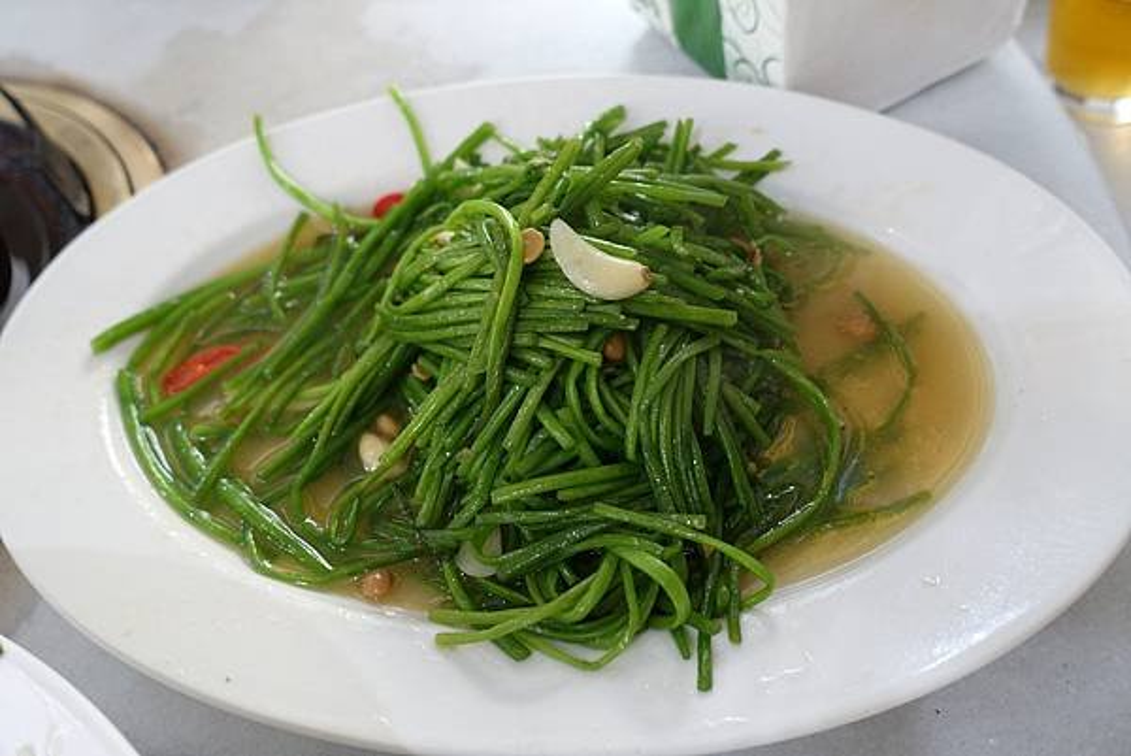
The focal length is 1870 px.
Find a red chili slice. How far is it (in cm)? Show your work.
Position in the image: (196, 366)
Endpoints: (163, 387), (236, 345)
Size in the image = √((236 − 163)² + (387 − 345)²) = 84 px
True size ≈ 2.2 cm
Depth = focal length × true size ÷ size in the image = 1870 × 2.2 ÷ 84 = 49.0 cm
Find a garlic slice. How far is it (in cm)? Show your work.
Position in the image: (596, 266)
Endpoints: (551, 240), (641, 291)
Size in the image = √((641 − 551)² + (291 − 240)²) = 103 px
True size ≈ 2.4 cm
Depth = focal length × true size ÷ size in the image = 1870 × 2.4 ÷ 103 = 43.6 cm
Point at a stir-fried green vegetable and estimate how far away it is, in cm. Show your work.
Position in the image: (511, 396)
Endpoints: (121, 391), (901, 402)
Size in the image = √((901 − 121)² + (402 − 391)²) = 780 px
True size ≈ 18.6 cm
Depth = focal length × true size ÷ size in the image = 1870 × 18.6 ÷ 780 = 44.6 cm
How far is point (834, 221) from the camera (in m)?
0.50
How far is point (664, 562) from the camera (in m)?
0.41
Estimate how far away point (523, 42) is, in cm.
63.7
